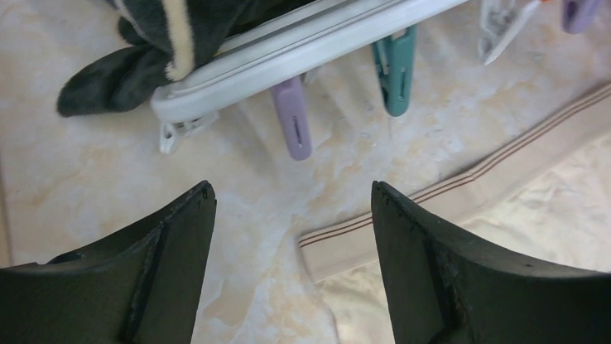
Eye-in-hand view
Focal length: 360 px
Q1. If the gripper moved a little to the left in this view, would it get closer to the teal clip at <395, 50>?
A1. no

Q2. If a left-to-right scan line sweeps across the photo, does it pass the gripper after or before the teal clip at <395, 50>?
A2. before

